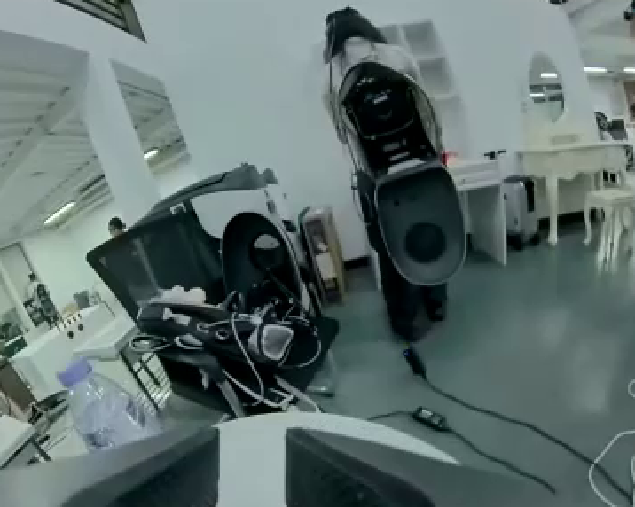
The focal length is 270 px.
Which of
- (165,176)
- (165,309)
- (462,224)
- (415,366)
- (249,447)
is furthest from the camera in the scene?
(165,176)

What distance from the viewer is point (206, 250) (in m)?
1.038

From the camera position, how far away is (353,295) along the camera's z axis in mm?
2011

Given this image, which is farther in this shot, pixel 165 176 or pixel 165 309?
pixel 165 176

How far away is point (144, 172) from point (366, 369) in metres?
1.826

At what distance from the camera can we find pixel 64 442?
1.096 m

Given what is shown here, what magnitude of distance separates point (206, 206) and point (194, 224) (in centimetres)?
9.3

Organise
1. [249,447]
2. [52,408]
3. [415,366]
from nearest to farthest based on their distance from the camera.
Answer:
1. [249,447]
2. [415,366]
3. [52,408]

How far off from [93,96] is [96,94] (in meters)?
0.034

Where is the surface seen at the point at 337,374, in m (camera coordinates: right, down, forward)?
(0.119, 0.590, 1.248)

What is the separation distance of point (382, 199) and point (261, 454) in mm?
943

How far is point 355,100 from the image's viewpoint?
39.08 inches

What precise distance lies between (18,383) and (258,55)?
12.467ft

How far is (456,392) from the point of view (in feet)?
3.249

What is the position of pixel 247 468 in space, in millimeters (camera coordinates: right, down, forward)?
(-65, 235, 227)

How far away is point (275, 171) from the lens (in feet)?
7.400

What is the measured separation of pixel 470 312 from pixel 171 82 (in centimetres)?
296.8

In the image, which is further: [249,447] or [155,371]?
[155,371]

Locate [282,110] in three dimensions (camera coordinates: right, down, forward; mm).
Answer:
(-238, -1175, 2105)

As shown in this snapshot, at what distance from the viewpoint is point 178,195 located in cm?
109.8

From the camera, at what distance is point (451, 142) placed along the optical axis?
2069 millimetres

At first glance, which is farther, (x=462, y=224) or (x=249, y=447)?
(x=462, y=224)

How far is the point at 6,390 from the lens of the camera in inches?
46.65
